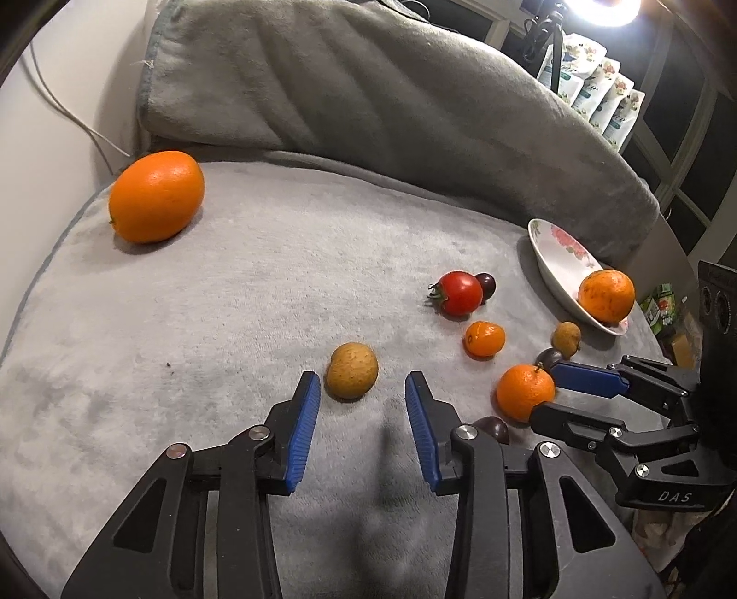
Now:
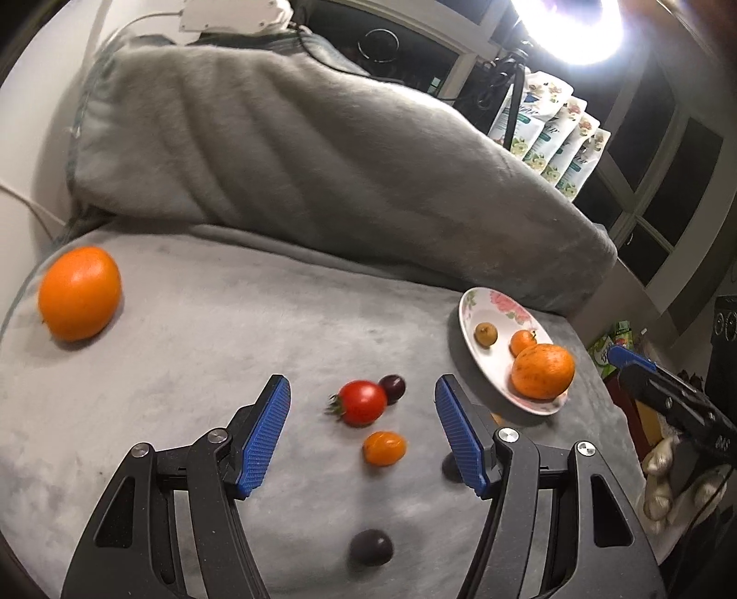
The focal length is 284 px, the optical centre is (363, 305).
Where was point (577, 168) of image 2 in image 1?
[616, 126]
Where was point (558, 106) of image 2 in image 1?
[594, 65]
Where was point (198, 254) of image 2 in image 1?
[277, 174]
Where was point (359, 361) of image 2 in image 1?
[448, 265]
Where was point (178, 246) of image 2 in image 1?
[256, 169]
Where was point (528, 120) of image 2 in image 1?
[568, 77]
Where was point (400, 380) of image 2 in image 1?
[490, 279]
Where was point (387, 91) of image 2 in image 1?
[451, 35]
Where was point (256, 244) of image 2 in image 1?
[334, 168]
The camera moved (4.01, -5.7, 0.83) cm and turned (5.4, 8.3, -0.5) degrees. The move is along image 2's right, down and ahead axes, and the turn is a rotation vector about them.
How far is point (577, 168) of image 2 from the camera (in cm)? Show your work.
In image 1: (616, 126)
Lens distortion: too large to triangulate
Depth by eye ≈ 44.0 cm
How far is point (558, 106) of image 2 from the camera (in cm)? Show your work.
In image 1: (594, 65)
Lens distortion: too large to triangulate
Depth by eye ≈ 32.4 cm
